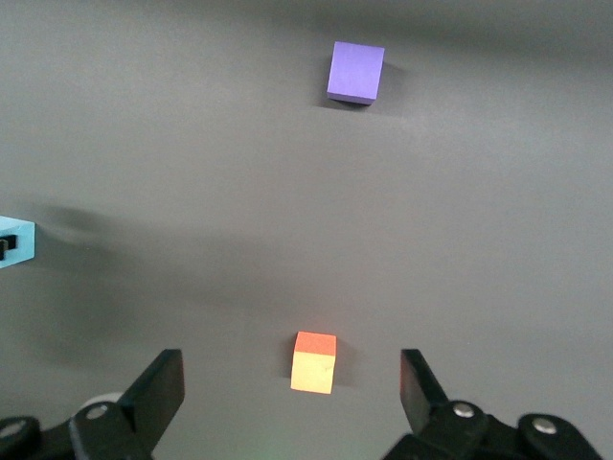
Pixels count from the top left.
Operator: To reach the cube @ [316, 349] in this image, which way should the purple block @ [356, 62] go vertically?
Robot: Down
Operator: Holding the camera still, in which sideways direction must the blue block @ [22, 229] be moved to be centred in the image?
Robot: Right
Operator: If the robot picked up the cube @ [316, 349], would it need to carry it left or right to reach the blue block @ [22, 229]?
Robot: Left
